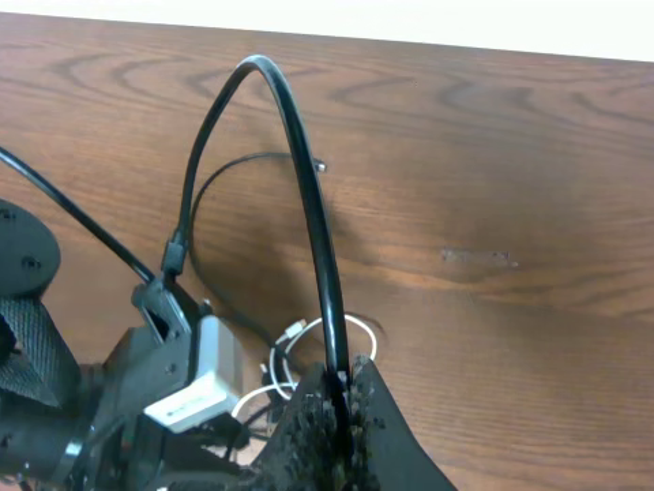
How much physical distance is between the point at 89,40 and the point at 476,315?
64.9 cm

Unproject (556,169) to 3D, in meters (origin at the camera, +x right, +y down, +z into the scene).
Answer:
(0.268, -0.088, 0.510)

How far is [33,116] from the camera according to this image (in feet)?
1.936

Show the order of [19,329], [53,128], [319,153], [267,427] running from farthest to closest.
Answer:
[53,128], [319,153], [267,427], [19,329]

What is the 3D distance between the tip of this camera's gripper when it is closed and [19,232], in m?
0.168

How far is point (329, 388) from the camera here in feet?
0.277

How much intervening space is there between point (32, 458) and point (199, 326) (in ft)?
0.316

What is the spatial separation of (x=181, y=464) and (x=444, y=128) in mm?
461

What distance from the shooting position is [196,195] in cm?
52.6

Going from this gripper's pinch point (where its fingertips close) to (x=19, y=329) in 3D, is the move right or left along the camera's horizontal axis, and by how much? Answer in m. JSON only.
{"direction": "left", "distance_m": 0.130}

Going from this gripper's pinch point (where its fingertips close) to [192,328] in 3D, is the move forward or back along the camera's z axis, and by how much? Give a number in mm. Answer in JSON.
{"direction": "forward", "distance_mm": 122}

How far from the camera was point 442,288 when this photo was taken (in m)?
0.464

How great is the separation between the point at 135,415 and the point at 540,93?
1.865ft

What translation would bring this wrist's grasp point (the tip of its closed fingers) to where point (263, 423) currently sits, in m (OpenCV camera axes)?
(-0.061, 0.136, 0.329)

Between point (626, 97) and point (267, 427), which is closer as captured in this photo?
point (267, 427)

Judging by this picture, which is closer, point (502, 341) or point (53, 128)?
point (502, 341)

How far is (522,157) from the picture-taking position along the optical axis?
519 mm

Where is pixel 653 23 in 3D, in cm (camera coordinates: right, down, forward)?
(39.0, -26.5, 51.8)

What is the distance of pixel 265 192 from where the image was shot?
20.55 inches

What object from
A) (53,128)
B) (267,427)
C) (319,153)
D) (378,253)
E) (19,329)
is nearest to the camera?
(19,329)

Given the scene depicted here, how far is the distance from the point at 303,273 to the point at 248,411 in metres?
0.149

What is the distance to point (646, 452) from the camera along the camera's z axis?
0.394m

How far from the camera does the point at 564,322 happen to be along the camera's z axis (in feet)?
1.452

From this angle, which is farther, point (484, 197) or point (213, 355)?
point (484, 197)

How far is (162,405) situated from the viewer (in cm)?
20.1

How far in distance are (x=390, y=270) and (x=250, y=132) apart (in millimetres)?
250

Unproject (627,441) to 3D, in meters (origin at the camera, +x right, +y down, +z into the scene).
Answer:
(0.274, 0.179, 0.398)
